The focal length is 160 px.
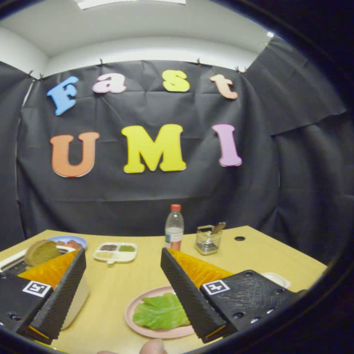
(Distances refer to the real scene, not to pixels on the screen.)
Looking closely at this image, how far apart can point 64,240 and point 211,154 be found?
3.157 ft

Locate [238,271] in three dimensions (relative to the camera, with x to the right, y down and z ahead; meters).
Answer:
(0.233, 0.335, 0.393)

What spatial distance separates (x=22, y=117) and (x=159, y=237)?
1.245 metres

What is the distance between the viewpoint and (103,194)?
2.672 feet

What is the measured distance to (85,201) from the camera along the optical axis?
77.6cm

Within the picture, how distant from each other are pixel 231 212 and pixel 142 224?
58.1 centimetres

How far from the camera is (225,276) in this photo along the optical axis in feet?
0.288

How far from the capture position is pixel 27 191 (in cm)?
63.0

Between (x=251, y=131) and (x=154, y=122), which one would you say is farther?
(x=251, y=131)

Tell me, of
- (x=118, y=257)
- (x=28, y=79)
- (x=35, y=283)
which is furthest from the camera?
(x=28, y=79)

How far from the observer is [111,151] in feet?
2.775

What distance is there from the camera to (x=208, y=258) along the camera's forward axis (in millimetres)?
515

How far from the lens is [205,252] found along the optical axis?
1.768ft

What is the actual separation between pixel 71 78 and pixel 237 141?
50.96 inches

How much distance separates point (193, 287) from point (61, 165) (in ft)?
3.152

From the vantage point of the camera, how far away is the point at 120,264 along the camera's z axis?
441 millimetres

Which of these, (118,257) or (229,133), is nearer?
(118,257)

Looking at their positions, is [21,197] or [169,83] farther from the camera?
[169,83]

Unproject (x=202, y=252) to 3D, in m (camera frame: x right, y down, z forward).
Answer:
(0.120, 0.326, 0.546)

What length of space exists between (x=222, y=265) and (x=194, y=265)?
463 millimetres

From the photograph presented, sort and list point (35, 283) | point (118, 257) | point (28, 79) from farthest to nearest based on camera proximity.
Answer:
point (28, 79) → point (118, 257) → point (35, 283)

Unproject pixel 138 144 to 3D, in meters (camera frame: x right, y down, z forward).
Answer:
(-0.220, -0.220, 0.887)

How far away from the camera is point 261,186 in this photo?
100.2 centimetres
